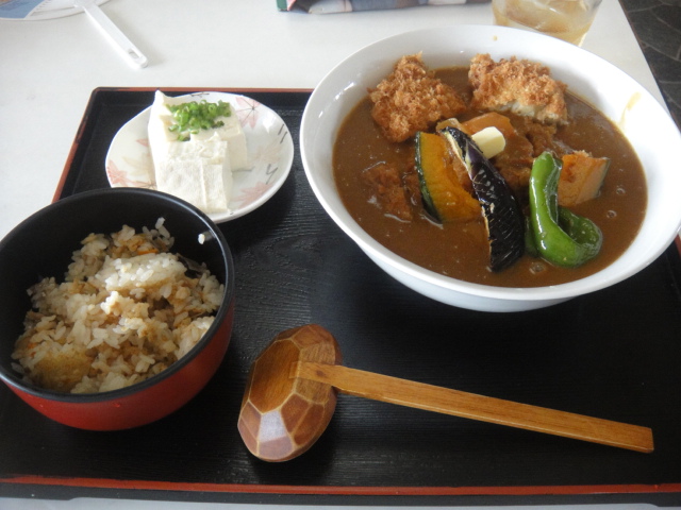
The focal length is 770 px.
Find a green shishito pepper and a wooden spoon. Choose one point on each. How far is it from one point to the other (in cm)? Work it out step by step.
Green shishito pepper: pixel (558, 220), depth ≈ 43.8 cm
Wooden spoon: pixel (318, 378), depth ≈ 38.4 cm
Offset across the image ≈ 15.8 cm
Depth offset = 43.8 - 38.4 = 5.4 cm
Straight-line distance = √(offset across the image² + depth offset²) = √(15.8² + 5.4²) = 16.7 cm
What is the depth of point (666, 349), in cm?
43.1
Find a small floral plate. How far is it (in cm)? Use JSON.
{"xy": [245, 182], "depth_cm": 51.2}
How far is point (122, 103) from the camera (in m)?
0.567
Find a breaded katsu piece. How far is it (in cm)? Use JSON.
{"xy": [412, 100], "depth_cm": 47.8}
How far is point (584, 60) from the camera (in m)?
0.499
